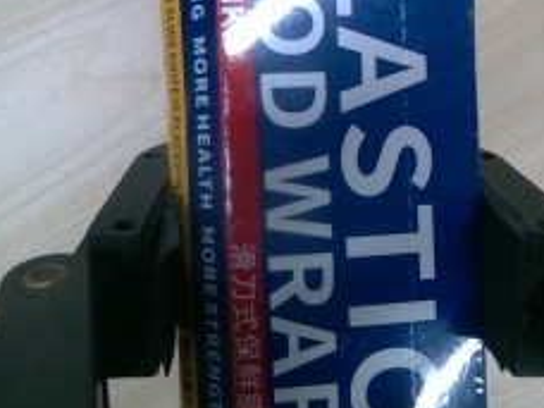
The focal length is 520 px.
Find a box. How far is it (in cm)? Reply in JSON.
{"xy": [318, 41], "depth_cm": 7.9}
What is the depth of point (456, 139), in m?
0.081
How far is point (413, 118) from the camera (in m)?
0.081
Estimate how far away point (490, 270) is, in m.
0.079
